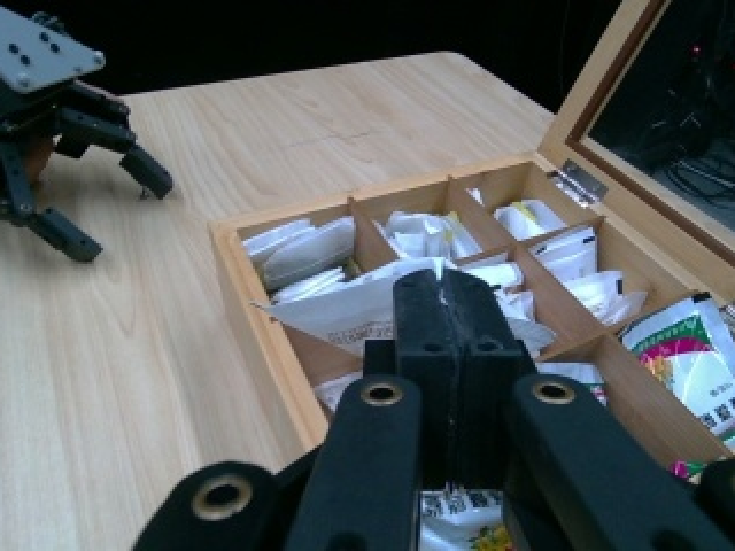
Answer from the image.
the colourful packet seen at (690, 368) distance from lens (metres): 0.239
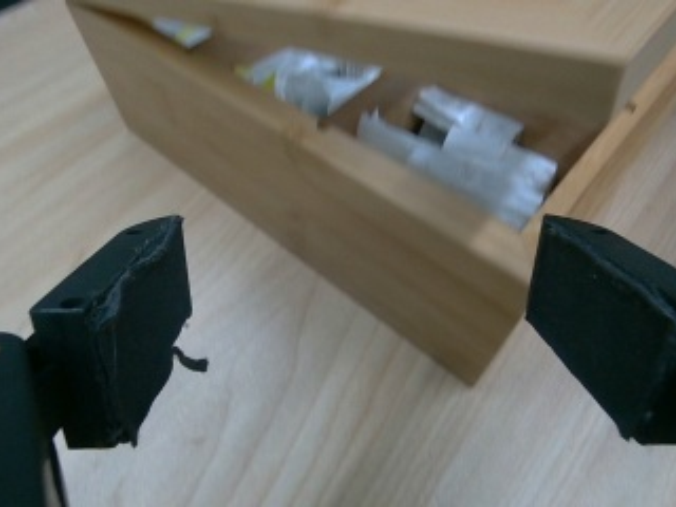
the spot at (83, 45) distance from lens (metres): 0.313
